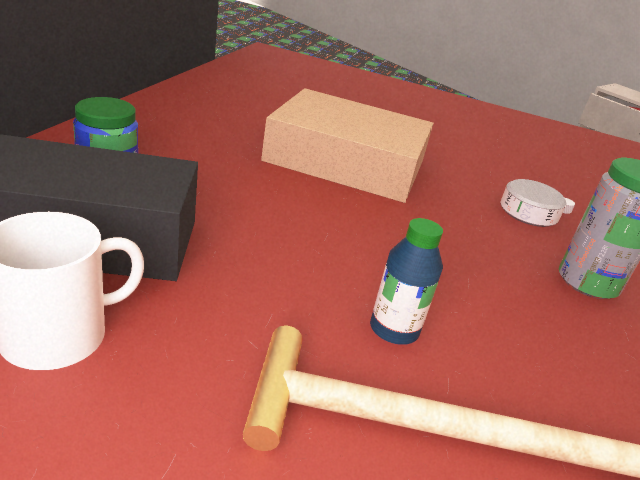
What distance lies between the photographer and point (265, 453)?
412 mm

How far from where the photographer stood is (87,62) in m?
1.01

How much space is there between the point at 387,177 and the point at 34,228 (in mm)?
460

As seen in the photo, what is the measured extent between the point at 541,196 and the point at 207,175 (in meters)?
0.46

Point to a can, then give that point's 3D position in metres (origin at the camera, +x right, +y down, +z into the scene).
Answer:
[533,202], at (0.293, -0.051, 0.779)

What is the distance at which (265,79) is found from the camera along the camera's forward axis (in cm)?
114.8

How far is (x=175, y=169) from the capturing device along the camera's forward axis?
58.8 centimetres

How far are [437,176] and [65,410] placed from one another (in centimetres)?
63.7

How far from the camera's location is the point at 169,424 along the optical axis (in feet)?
1.38

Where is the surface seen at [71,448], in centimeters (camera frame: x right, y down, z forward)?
(-17.1, 14.3, 38.9)

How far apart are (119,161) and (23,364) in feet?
0.75

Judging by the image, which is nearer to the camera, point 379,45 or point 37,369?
point 37,369

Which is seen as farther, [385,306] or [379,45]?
[379,45]

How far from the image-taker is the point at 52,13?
89.4cm

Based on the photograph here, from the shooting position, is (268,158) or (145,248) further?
(268,158)

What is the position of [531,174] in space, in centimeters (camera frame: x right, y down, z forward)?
(35.6, -11.0, 95.6)

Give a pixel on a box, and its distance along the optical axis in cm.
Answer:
(347, 143), 77.1 cm

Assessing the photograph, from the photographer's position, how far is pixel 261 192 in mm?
744

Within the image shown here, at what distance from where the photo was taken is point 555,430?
1.456 feet
